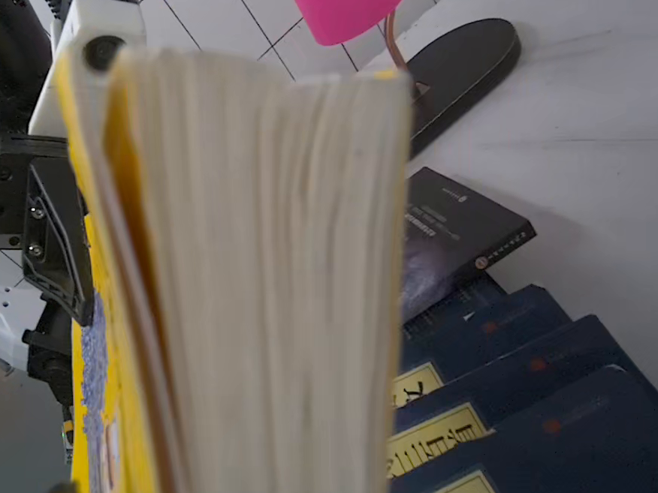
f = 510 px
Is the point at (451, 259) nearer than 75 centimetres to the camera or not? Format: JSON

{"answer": true}

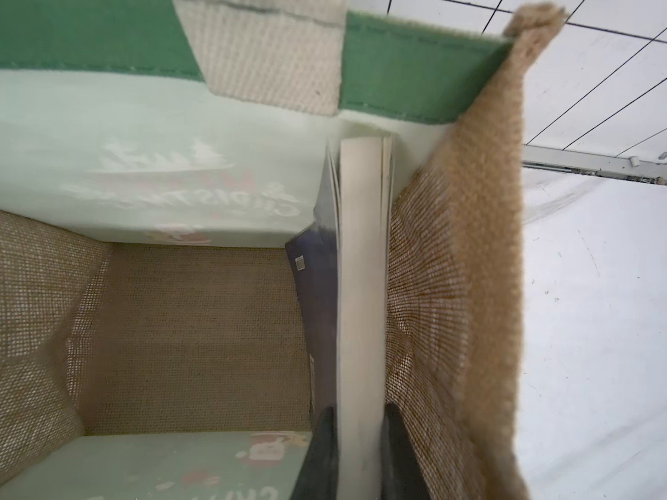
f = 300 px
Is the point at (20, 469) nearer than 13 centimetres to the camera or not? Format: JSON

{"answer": false}

